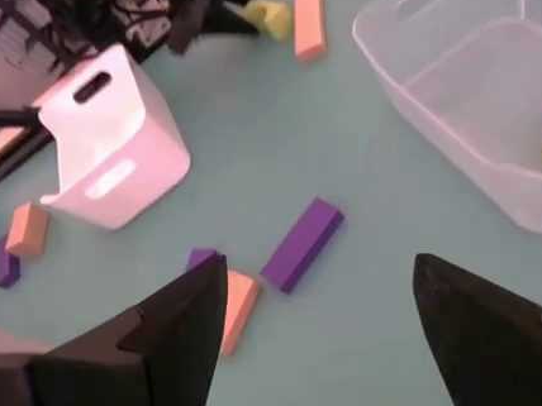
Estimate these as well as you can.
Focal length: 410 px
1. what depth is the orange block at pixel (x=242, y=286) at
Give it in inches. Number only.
12.2
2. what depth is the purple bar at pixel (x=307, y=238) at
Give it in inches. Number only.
11.8
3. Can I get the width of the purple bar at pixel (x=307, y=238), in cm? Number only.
2.5
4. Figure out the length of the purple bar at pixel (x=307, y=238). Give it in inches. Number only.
2.8
